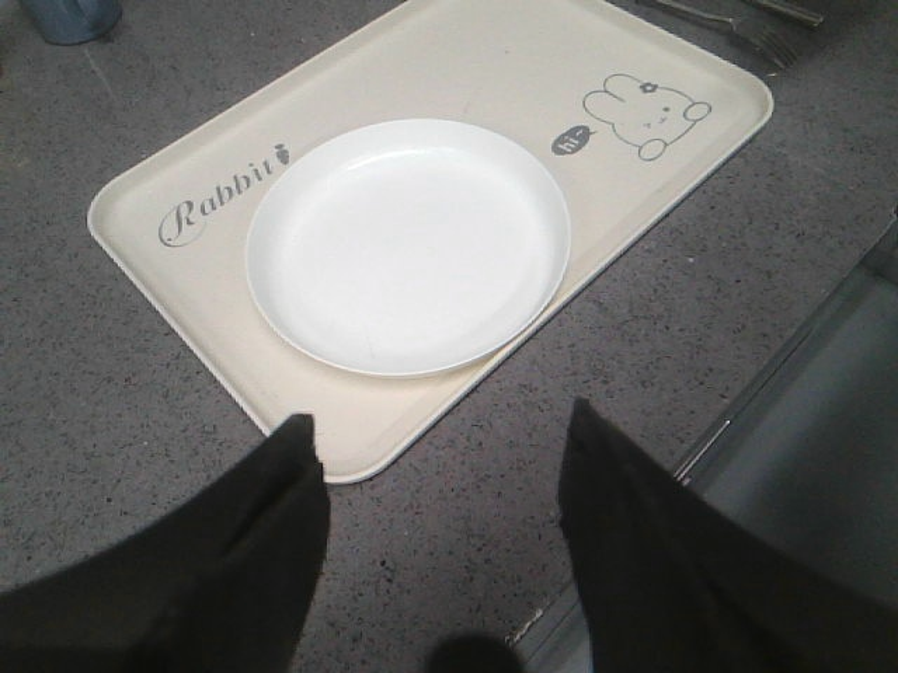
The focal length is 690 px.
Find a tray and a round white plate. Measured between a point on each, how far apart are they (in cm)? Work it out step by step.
Tray: pixel (632, 112), depth: about 45.5 cm
Round white plate: pixel (410, 244), depth: about 40.4 cm
Offset across the image: about 17.0 cm
Depth offset = 45.5 - 40.4 = 5.1 cm
Straight-line distance = sqrt(offset across the image^2 + depth offset^2) = sqrt(17.0^2 + 5.1^2) = 17.7 cm
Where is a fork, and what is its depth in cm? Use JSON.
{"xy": [752, 31], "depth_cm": 49.2}
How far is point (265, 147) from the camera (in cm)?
46.2
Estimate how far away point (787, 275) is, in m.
0.38
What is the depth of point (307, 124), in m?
0.47
